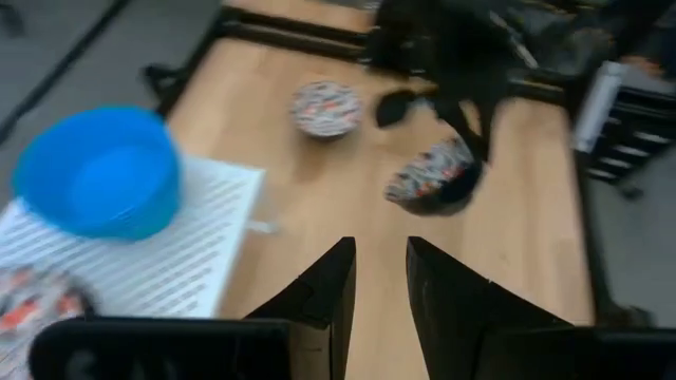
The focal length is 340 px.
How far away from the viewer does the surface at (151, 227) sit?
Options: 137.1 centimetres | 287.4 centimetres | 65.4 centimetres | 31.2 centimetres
31.2 centimetres
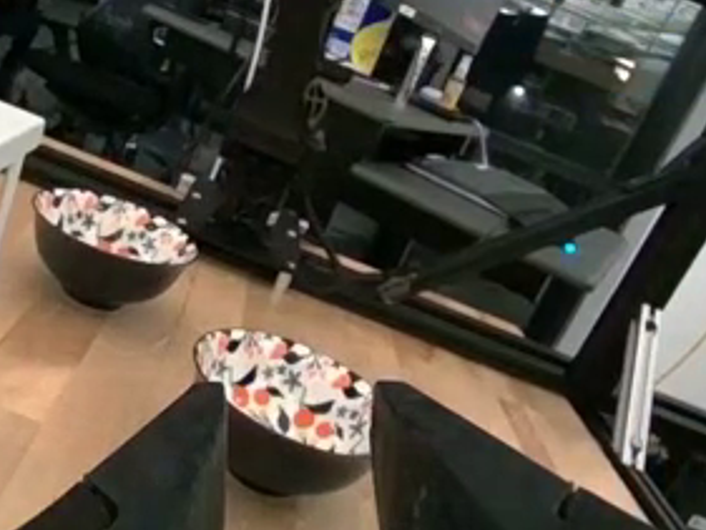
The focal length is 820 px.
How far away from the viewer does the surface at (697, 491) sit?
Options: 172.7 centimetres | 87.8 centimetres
87.8 centimetres
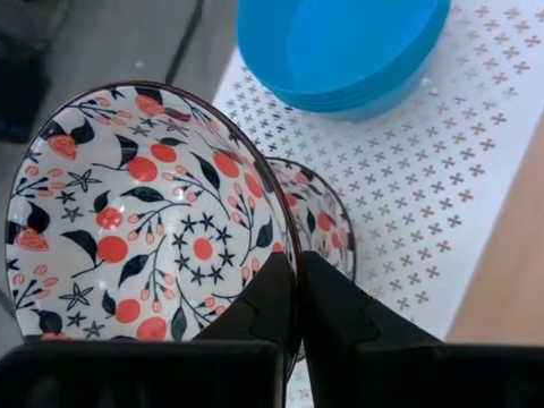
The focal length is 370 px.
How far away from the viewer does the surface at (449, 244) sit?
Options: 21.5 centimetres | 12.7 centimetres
21.5 centimetres
